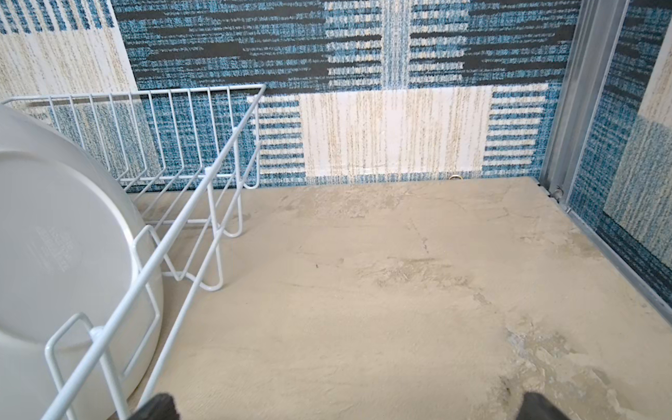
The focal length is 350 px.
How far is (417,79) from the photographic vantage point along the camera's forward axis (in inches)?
17.87

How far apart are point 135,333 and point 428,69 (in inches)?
16.15

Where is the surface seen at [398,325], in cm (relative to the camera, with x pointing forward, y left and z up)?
(27.3, -5.0, -8.5)

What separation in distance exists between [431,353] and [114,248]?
23.1 cm

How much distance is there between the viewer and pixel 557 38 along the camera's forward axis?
421 mm

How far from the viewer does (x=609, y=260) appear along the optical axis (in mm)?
318

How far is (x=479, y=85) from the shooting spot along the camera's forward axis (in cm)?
45.3

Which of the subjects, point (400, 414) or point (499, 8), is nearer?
point (400, 414)

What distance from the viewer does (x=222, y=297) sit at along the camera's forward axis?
313 mm

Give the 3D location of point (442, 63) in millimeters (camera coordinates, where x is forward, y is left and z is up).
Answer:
(444, -136, 173)

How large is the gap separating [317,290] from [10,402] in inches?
7.83

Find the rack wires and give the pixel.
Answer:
(199,191)

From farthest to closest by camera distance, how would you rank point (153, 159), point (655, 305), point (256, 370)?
point (153, 159) > point (655, 305) > point (256, 370)

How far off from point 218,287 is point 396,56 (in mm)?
330

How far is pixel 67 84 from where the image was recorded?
47.6 centimetres

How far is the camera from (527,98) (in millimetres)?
456

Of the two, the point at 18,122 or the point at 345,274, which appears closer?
the point at 18,122

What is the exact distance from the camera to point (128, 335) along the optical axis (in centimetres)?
23.8
